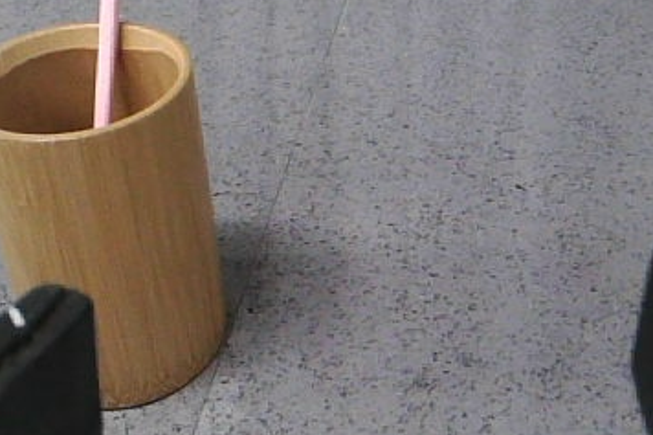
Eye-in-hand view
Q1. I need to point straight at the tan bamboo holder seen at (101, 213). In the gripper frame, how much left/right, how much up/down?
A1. 0.086 m left / 0.074 m down

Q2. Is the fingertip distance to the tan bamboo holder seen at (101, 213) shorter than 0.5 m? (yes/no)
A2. yes

